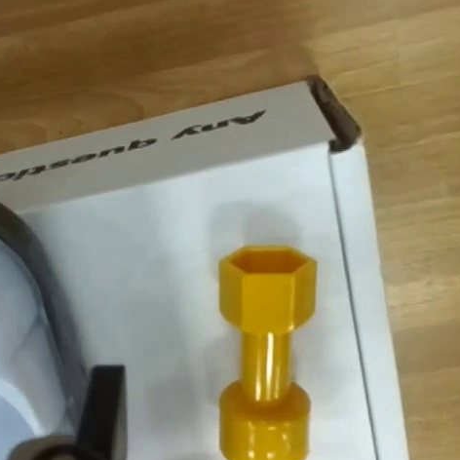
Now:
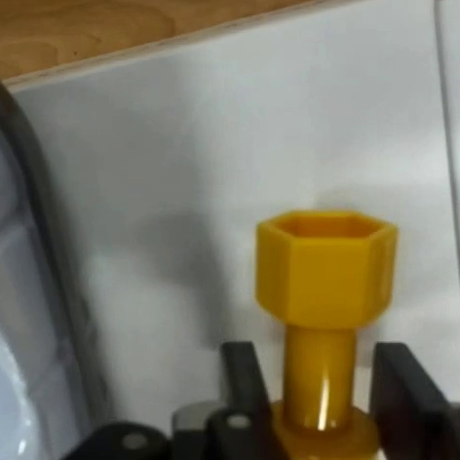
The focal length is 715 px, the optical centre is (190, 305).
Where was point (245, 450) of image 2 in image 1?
on the gripper
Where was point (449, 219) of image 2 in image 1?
[344, 301]
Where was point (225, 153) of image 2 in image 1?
[182, 256]
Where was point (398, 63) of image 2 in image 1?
[303, 197]
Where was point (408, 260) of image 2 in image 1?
[317, 329]
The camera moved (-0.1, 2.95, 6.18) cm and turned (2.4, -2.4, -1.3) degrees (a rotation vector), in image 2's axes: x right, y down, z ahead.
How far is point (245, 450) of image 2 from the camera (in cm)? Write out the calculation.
Same point in image 1: it moves with the camera, so can't triangulate
Depth ≈ 11.7 cm
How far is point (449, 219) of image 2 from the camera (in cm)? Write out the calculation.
Same point in image 1: (344, 301)
Lens distortion: small
Corrected for the turn = (344, 301) rotated by (-2.4, 2.4, 1.3) degrees = (375, 335)
Shift in y = 335 − 219 = 116 px
Pixels from centre = 335 − 305 = 30 px
Depth = (focal length × move down − pixels from centre × move ahead) ÷ shift = (715 × 2.95 − 30 × 6.18) ÷ 116 = (2109.25 − 185.4) ÷ 116 = 1923.85 ÷ 116 = 16.6 cm
